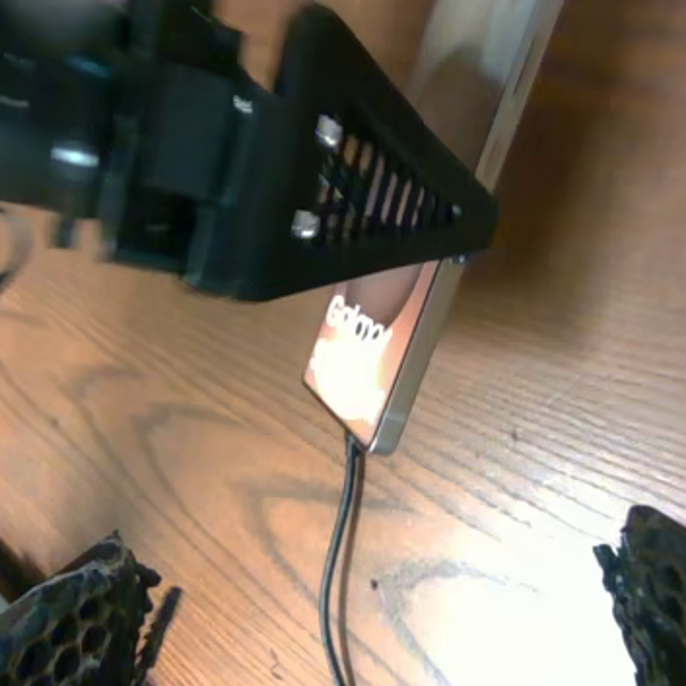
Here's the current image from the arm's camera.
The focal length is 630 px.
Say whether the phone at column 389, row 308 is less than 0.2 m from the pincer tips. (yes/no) Yes
